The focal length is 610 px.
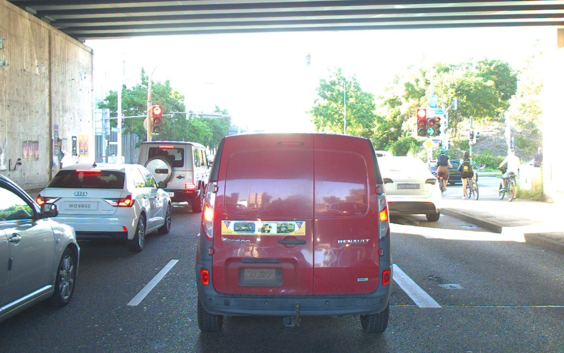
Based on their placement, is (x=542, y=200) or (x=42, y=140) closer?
(x=42, y=140)

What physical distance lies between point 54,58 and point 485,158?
54199 mm

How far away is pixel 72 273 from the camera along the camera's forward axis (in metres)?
6.61

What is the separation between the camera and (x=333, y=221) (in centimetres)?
507

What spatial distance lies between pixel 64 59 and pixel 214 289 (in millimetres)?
14250

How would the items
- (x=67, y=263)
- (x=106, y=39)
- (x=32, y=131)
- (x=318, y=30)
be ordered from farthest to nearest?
(x=106, y=39), (x=318, y=30), (x=32, y=131), (x=67, y=263)

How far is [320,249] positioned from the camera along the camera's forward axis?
5.05 m

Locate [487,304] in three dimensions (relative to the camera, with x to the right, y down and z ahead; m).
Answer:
(2.30, 1.36, 6.78)

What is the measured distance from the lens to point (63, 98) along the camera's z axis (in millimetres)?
17425

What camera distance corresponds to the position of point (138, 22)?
17.4 m

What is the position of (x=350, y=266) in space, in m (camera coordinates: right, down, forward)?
(0.57, 0.71, 5.09)

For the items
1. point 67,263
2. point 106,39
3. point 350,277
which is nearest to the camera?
point 350,277

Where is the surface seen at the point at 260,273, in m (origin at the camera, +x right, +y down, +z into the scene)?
(-0.17, 0.76, 5.03)

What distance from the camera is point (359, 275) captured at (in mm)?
5168

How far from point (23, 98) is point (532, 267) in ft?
39.1

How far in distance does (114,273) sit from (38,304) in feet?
8.17

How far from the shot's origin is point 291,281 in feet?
16.6

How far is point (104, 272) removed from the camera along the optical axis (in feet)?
27.4

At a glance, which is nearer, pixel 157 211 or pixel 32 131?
pixel 157 211

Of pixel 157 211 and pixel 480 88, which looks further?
pixel 480 88

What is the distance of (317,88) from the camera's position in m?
76.0

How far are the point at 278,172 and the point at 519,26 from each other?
15.2 metres

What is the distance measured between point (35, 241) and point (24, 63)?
1047 cm
